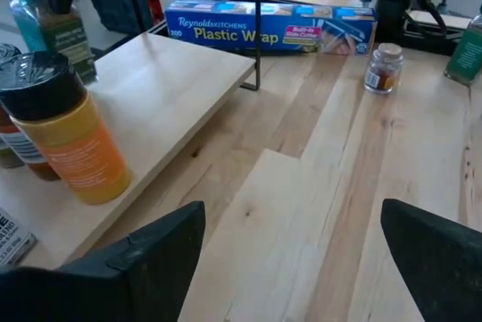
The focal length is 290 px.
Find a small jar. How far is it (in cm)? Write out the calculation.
Location: (385, 63)
Edges: (377, 93), (390, 43)
Span in the image = √((390 - 377)² + (93 - 43)²) = 52 px
Real span ≈ 6.7 cm
Distance = focal length · real span / span in the image = 290 · 6.7 / 52 = 37.4 cm
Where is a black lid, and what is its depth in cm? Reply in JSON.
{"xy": [34, 83], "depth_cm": 15.9}
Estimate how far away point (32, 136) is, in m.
0.179
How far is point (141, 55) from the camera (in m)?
0.399
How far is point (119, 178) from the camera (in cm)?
23.6
